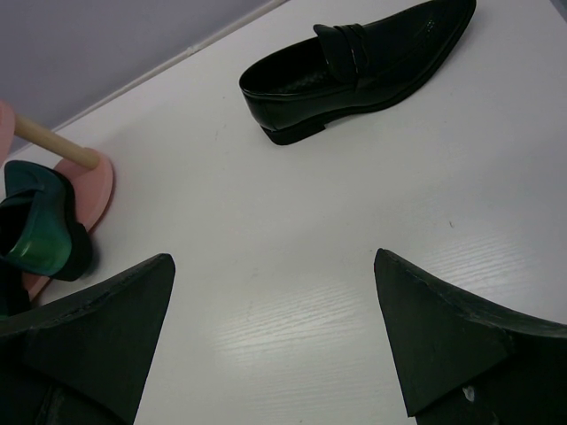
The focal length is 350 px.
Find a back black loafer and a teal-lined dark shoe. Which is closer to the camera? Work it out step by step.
Back black loafer: at (357, 68), depth: about 39.7 cm
Teal-lined dark shoe: at (44, 243), depth: about 49.6 cm
Compare the depths: 39.7 < 49.6
Closer: back black loafer
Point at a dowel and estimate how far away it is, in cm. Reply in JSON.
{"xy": [28, 130], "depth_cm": 51.6}
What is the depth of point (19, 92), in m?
0.700
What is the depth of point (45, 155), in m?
0.750
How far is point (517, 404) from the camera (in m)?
0.062
